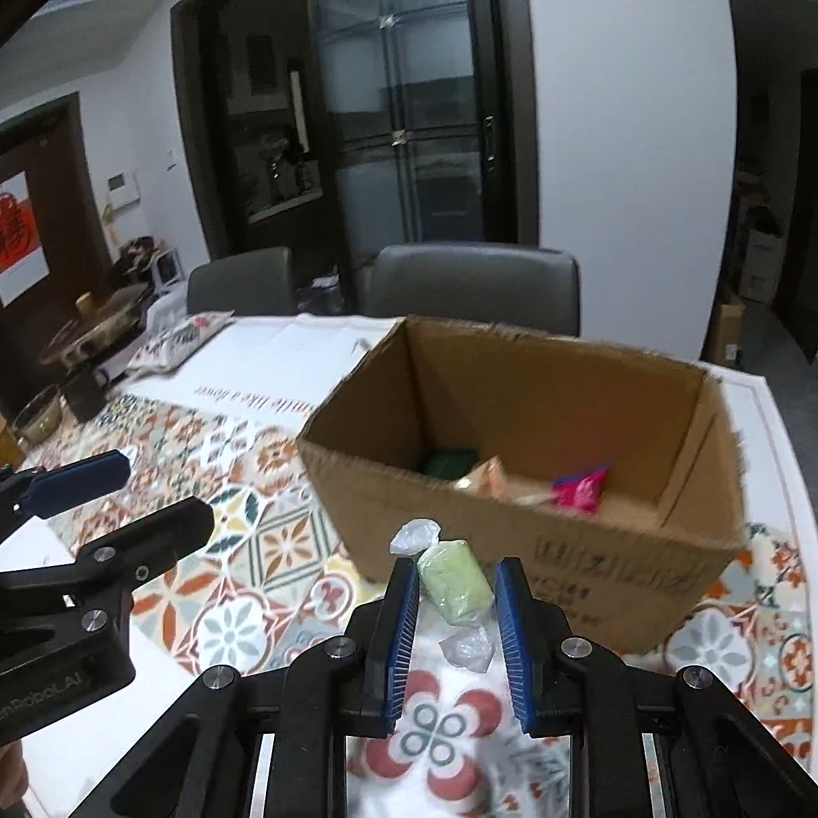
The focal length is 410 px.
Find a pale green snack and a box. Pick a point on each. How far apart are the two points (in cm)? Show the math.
Pale green snack: at (452, 576), depth ≈ 11.9 cm
Box: at (763, 257), depth ≈ 223.9 cm
Offset across the image ≈ 287.7 cm
Depth offset = 223.9 - 11.9 = 212.0 cm
Total distance = sqrt(offset across the image^2 + depth offset^2) = sqrt(287.7^2 + 212.0^2) = 357.4 cm
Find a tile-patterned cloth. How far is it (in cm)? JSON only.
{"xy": [275, 585], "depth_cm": 31.5}
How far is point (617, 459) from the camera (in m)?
0.316
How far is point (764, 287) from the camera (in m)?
2.400
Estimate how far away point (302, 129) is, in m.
2.334
